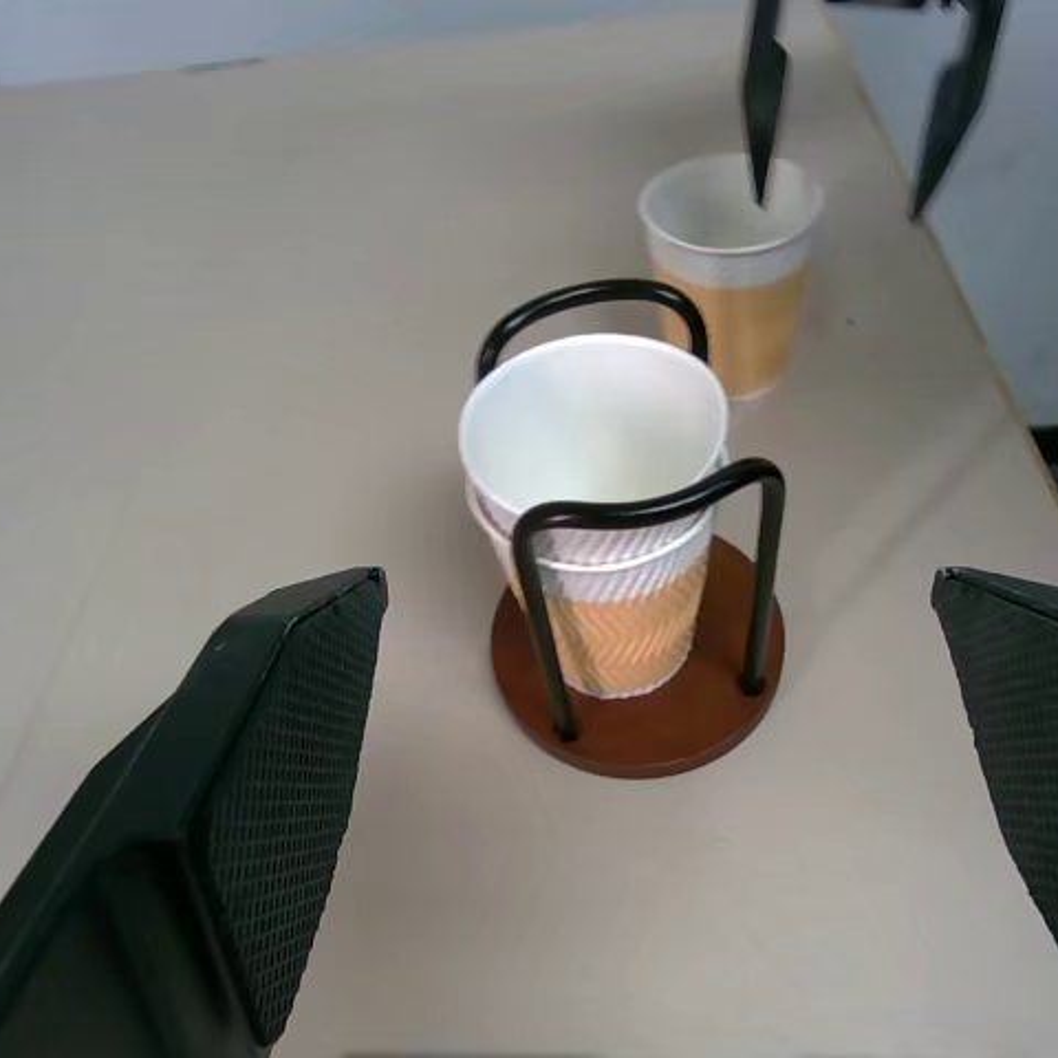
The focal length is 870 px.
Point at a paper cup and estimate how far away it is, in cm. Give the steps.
Position in the image: (732, 254)
Edge pixels: (650, 257), (803, 287)
Size in the image = √((803 - 650)² + (287 - 257)²) = 156 px
True size ≈ 6.1 cm
Depth = focal length × true size / size in the image = 870 × 6.1 / 156 = 34.0 cm
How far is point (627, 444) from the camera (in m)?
0.266
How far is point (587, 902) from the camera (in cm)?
26.4
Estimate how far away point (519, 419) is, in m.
0.259
